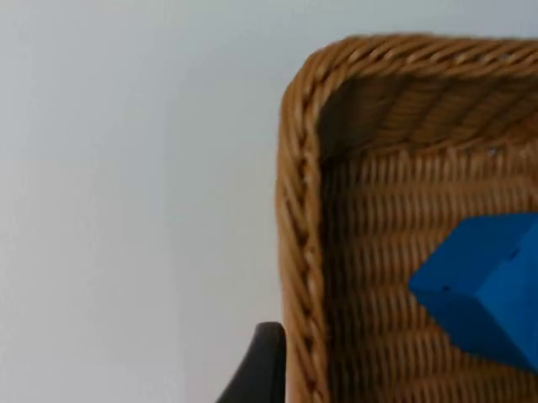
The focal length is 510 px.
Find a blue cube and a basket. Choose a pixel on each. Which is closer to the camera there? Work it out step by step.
Blue cube: at (477, 285), depth ≈ 22.5 cm
Basket: at (408, 132), depth ≈ 27.0 cm
Compare the depths: 22.5 < 27.0
Answer: blue cube
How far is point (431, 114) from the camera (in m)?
0.255
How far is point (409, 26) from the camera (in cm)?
28.8
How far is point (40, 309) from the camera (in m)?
0.228
